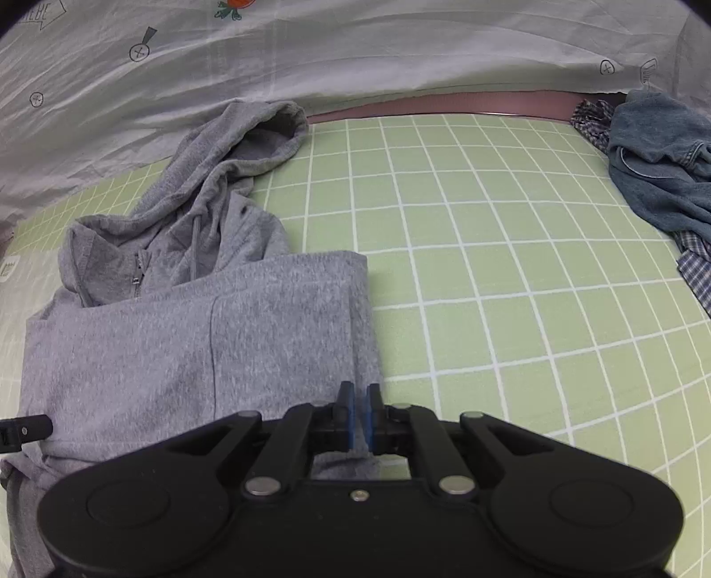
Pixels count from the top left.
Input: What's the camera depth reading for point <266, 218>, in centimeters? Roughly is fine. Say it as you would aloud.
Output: Twenty-three centimetres.
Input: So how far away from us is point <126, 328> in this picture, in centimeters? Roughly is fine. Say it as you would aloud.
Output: Eighteen centimetres.
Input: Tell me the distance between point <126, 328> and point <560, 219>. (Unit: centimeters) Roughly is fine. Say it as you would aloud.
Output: Thirty-four centimetres.
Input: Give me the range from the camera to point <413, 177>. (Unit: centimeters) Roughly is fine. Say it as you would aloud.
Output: Twenty-eight centimetres.
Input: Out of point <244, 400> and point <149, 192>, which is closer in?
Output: Point <244, 400>.
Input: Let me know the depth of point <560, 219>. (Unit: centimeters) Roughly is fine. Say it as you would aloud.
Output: Twenty-four centimetres.
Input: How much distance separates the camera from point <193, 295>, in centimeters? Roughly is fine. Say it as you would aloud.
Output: Nineteen centimetres.
